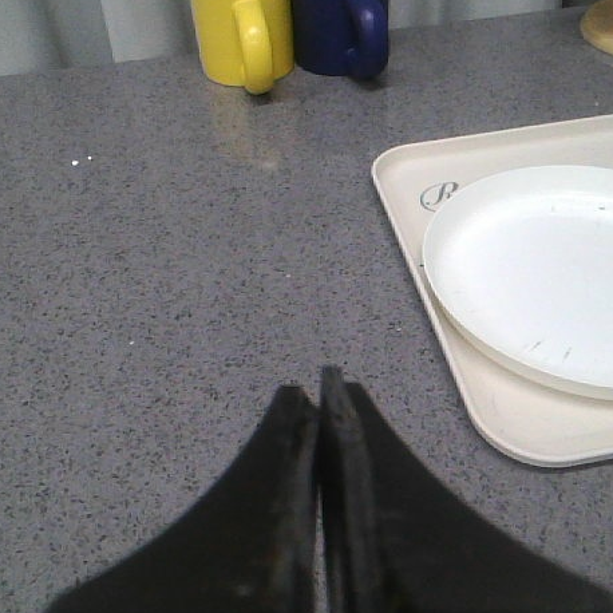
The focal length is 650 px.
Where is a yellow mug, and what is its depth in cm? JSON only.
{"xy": [242, 24], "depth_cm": 52.7}
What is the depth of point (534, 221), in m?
0.420
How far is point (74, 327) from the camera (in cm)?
37.6
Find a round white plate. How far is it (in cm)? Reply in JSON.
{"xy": [593, 279], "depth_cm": 37.7}
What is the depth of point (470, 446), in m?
0.305
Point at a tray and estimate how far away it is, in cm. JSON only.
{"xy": [544, 426], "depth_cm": 30.9}
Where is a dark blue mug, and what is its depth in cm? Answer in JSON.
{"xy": [337, 22], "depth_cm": 55.9}
